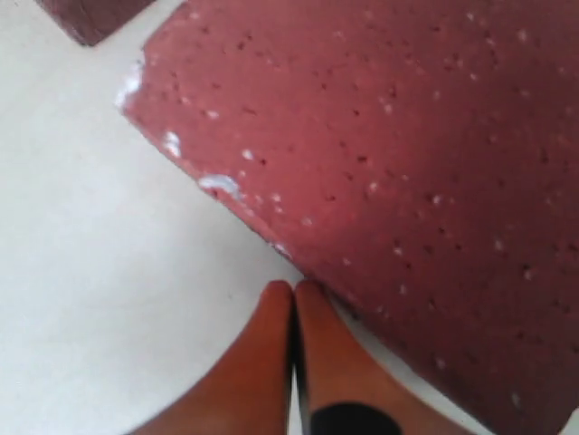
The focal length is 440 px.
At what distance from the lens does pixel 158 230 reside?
0.141 metres

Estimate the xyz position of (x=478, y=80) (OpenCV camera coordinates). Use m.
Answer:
(0.042, -0.026, 0.099)

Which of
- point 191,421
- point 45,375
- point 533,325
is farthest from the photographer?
point 45,375

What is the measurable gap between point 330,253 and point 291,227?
0.010m

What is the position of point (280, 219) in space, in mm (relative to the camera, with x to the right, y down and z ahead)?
(-2, 5, 98)

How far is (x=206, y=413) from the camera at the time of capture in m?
0.062

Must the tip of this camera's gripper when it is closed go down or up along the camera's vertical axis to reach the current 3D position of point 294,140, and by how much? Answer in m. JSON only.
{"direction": "up", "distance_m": 0.044}

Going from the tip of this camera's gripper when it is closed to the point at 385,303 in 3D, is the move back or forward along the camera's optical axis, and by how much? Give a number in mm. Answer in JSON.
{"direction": "back", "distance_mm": 22}

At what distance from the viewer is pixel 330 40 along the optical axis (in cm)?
10.0

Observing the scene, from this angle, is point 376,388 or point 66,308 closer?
point 376,388

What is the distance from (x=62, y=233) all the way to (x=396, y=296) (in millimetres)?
103

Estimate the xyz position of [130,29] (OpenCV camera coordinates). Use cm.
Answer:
(-5.2, -5.6, 14.9)

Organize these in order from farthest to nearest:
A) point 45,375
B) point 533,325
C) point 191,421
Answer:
point 45,375 → point 533,325 → point 191,421

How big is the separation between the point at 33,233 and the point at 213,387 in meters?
0.098

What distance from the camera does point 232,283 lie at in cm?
14.1

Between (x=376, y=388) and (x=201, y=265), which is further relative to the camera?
(x=201, y=265)

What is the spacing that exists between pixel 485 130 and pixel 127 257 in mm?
108

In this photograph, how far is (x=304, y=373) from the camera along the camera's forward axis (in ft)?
0.270

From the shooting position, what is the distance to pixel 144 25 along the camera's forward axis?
149 mm

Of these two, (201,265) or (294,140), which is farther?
(201,265)

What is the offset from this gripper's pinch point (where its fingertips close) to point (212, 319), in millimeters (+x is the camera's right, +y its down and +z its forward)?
(-25, 6, 19)

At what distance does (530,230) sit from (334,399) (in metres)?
0.060

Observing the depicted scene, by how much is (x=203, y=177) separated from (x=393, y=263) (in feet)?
0.151

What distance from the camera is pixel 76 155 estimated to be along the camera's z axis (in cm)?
14.3

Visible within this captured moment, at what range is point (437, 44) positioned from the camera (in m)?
0.100

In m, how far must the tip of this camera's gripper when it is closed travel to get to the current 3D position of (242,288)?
0.026

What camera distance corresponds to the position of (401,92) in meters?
0.099
